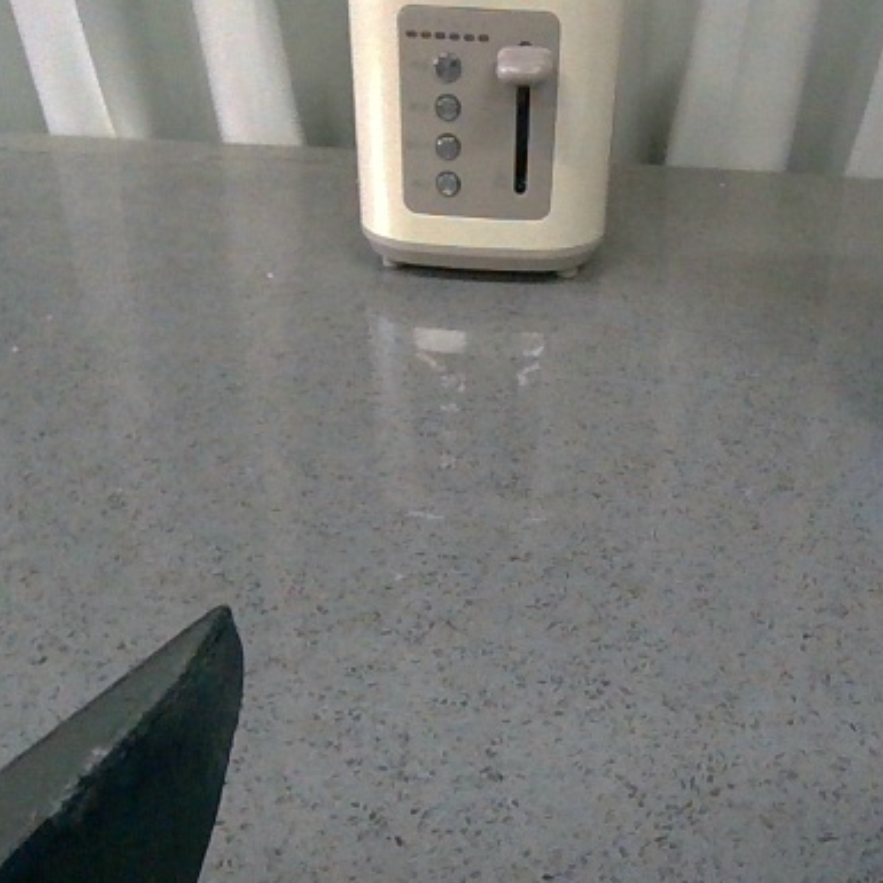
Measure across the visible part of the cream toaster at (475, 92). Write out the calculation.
Physical size ≈ 14.1 cm
Opposite edges: (354, 86), (612, 100)
Size in pixels = √((612 - 354)² + (100 - 86)²) = 258 px
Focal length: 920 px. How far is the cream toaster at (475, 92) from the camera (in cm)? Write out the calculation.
Depth = focal length · physical size / size in pixels = 920 · 14.1 / 258 = 50.3 cm
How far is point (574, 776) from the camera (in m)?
0.259
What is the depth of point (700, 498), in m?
0.375
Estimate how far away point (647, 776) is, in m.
0.260
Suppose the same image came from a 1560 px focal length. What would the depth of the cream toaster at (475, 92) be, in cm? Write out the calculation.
Depth = focal length · physical size / size in pixels = 1560 · 14.1 / 258 = 85.3 cm
